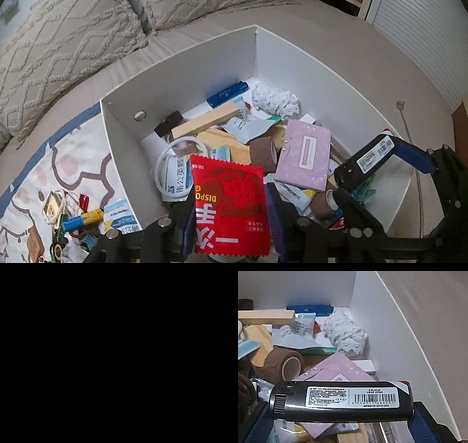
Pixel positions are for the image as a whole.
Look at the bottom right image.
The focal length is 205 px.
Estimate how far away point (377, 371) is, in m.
0.250
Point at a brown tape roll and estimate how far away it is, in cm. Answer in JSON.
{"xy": [282, 366], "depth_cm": 20.7}
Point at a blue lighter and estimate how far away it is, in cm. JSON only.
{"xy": [309, 309], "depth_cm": 33.4}
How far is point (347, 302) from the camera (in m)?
0.353
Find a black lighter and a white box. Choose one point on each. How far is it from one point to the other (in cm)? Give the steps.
Black lighter: pixel (343, 401), depth ≈ 10.5 cm
White box: pixel (287, 272), depth ≈ 29.1 cm
Difference across the image ≈ 17.0 cm
Depth difference = 29.1 - 10.5 = 18.6 cm
Straight-line distance = sqrt(difference across the image^2 + depth difference^2) = sqrt(17.0^2 + 18.6^2) = 25.2 cm
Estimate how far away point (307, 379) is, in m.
0.218
